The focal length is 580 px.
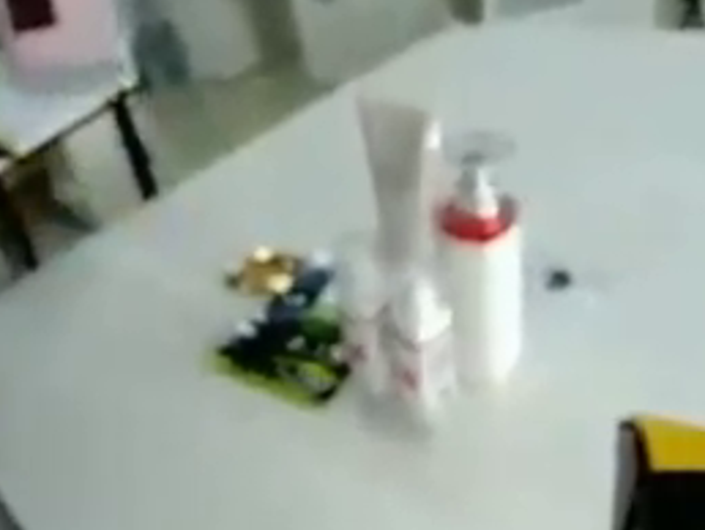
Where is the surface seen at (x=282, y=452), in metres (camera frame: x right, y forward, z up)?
(-0.042, 0.359, -0.122)

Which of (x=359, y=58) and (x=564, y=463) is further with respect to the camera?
(x=359, y=58)

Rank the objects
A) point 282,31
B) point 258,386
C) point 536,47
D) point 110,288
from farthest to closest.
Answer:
point 282,31
point 536,47
point 110,288
point 258,386

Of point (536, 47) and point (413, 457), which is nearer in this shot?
point (413, 457)

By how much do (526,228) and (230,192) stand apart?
35.6 cm

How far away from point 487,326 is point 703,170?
36.8 cm

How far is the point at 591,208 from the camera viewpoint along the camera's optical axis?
0.519m

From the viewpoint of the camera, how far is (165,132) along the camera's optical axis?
313.6 centimetres

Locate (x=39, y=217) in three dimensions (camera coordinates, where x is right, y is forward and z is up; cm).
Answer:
(-115.6, 193.4, 14.3)

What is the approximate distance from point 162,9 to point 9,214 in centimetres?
251.9

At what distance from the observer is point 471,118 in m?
0.751

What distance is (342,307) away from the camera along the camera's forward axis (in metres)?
0.341

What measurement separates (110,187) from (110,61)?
142.7cm

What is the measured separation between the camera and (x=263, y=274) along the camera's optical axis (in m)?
0.530

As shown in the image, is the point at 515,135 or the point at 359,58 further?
the point at 359,58

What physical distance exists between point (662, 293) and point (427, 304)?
226 millimetres

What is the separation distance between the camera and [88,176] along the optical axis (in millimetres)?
1940

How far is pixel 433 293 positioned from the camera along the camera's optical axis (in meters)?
0.304

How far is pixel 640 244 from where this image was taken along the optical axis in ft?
1.507

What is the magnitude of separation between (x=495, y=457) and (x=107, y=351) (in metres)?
0.327

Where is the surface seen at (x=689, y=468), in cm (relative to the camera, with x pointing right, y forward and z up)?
(5.9, 8.5, -3.8)

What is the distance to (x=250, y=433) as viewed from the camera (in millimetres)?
376

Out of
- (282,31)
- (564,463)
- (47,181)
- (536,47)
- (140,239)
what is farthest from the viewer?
(282,31)
